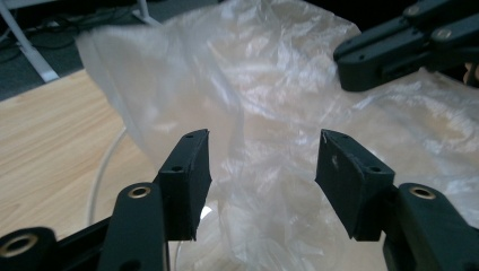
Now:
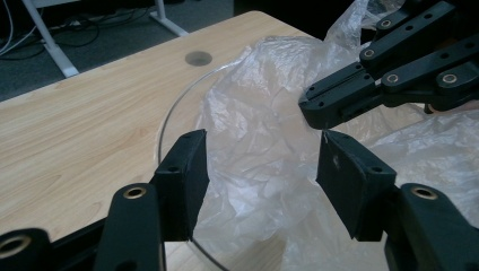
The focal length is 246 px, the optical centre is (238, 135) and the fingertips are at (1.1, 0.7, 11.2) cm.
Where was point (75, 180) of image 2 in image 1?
[36, 209]
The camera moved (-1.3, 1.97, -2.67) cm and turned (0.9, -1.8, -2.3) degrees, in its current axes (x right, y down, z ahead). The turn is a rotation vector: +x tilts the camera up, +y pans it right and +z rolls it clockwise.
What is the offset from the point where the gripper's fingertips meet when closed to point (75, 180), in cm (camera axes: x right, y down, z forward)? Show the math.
Match in image 1: (36, 209)
Lens distortion: small
Without the rotation = (36, 209) rotated by (-0.9, 1.8, 2.3) degrees = (45, 203)
Disparity in x = 45 - 75 = -30 px
Pixels from centre = 45 - 238 = -193 px
Depth = (focal length · move right - pixels from centre · move ahead) / disparity = (246 · (-1.3) - (-193) · (-2.67)) / (-30) = (-319.8 - 515.31) / (-30) = -835.11 / (-30) = 27.8 cm
Right of the camera ≈ -18.7 cm
Down from the camera ≈ 5.1 cm
From the fingertips = (right, down, depth) - fingertips = (-18.7, 5.1, 27.8) - (1.1, 0.7, 11.2) = (-19.8, 4.4, 16.6) cm
Between the fingers? no
